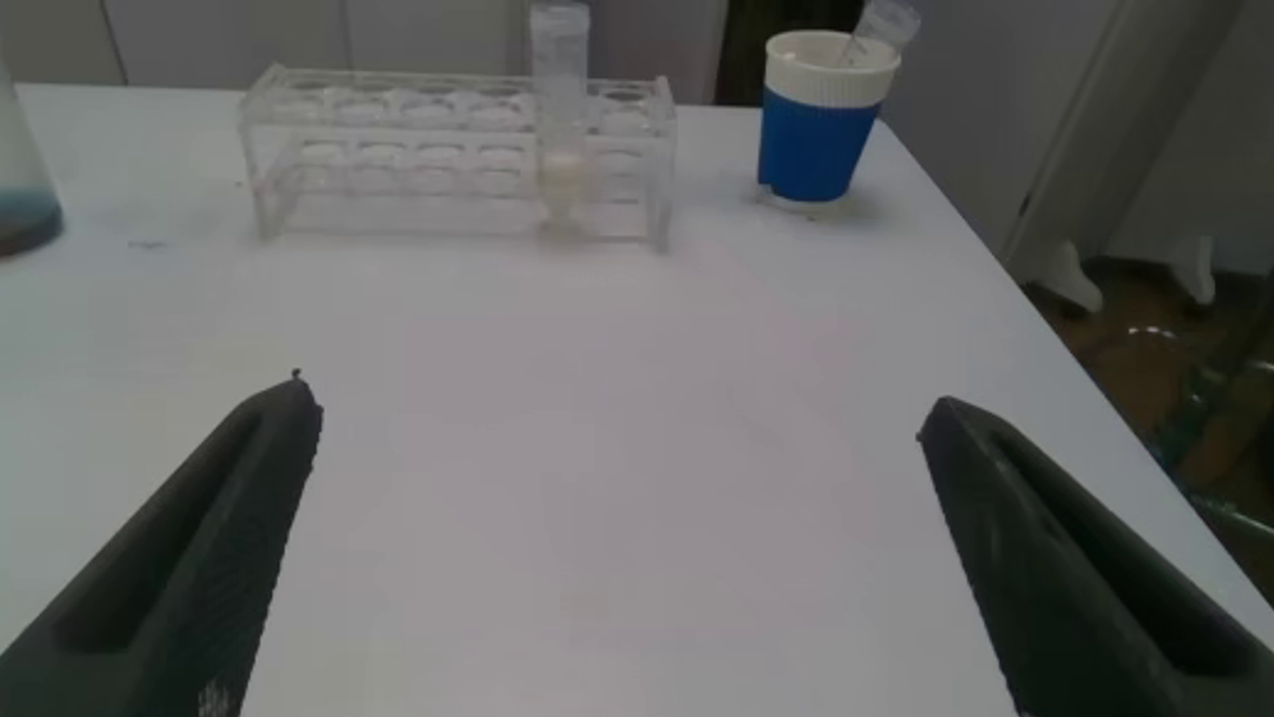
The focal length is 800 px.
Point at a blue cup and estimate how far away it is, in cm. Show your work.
Location: (823, 96)
Edges: (764, 115), (872, 122)
Size in the image = √((872 - 764)² + (122 - 115)²) = 108 px
Real size ≈ 6.3 cm
Depth = focal length · real size / size in the image = 800 · 6.3 / 108 = 46.7 cm
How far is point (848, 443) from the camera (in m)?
0.341
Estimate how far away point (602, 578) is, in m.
0.283
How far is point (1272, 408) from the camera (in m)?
1.337
